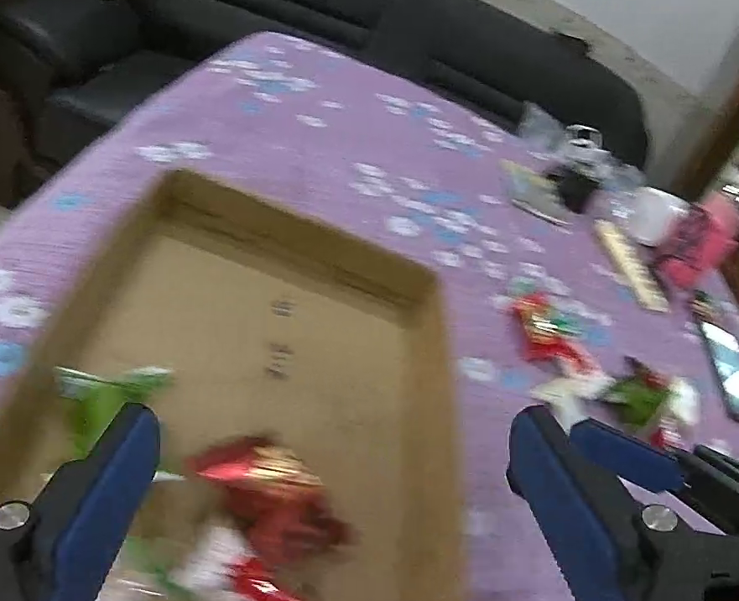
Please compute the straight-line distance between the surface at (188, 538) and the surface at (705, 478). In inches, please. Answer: ~8.3 in
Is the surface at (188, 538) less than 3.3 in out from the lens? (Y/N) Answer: N
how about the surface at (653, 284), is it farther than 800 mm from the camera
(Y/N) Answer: N
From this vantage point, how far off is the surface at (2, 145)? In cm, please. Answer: ~104.2 cm
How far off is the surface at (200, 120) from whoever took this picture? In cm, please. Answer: ~42.0 cm
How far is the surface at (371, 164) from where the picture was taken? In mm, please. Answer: ~506 mm
